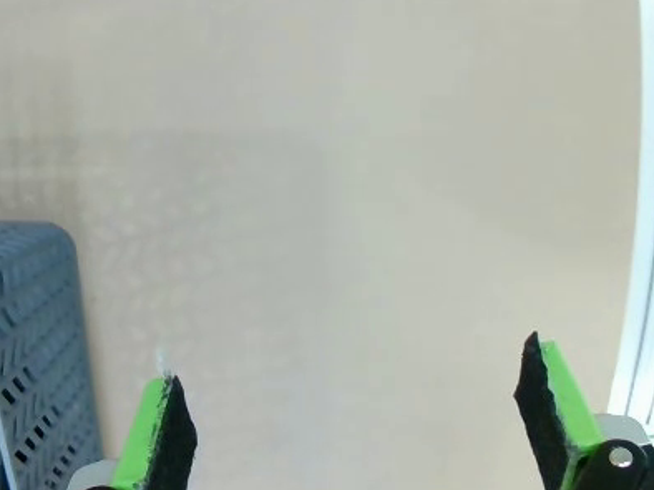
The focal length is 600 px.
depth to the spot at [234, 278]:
34.9 cm.
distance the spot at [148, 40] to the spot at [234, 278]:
14.6 cm.
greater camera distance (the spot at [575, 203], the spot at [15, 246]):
The spot at [575, 203].
